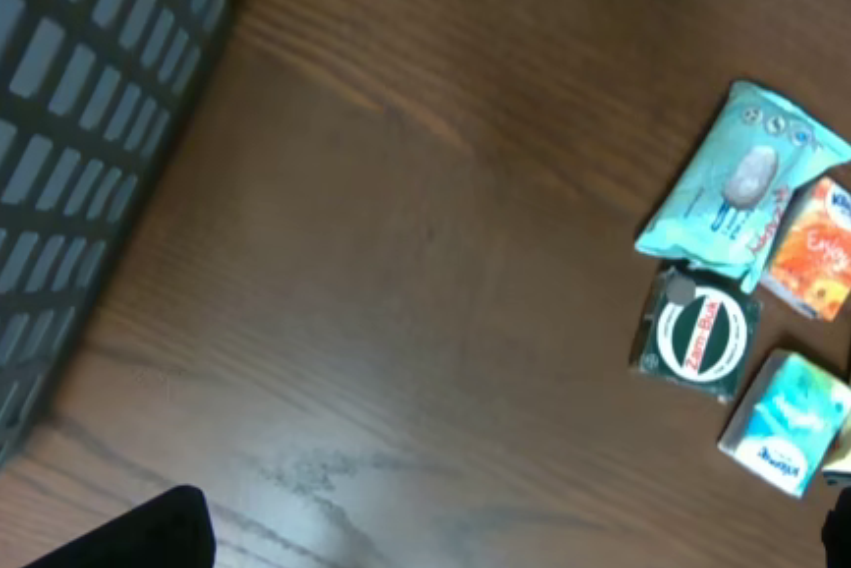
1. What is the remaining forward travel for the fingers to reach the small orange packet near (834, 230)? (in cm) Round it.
I'd say 29 cm.
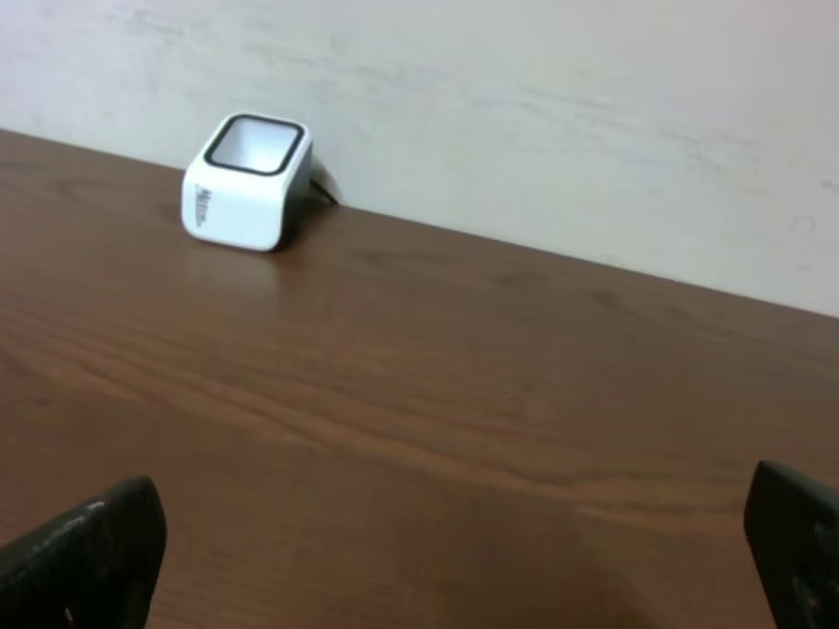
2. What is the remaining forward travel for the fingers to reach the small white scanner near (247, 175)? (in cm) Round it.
I'd say 42 cm.
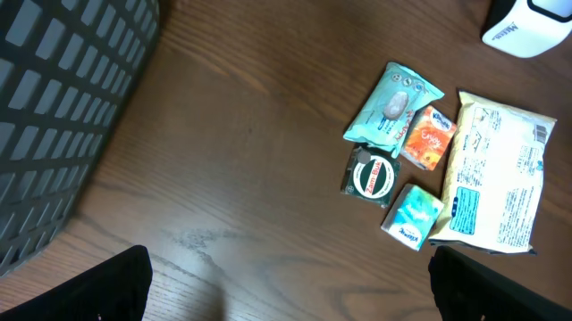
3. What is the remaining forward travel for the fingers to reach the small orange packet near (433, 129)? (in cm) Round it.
I'd say 29 cm.
